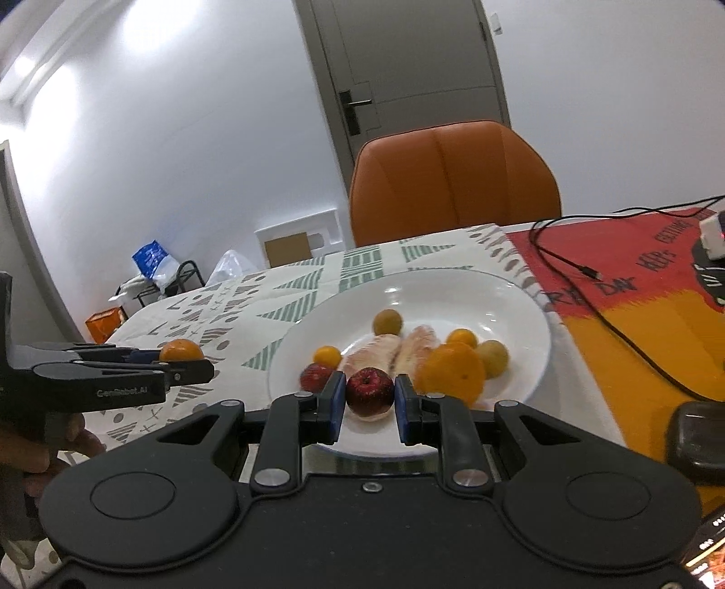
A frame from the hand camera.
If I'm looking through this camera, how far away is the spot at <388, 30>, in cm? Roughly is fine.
124 centimetres
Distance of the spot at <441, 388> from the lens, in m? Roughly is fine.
0.20 metres
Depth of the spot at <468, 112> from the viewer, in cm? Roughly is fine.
143 centimetres
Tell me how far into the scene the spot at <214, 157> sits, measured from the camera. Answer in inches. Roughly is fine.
61 inches
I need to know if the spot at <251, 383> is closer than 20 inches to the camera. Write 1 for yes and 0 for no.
1
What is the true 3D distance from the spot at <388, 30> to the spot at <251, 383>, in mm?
1672 millimetres
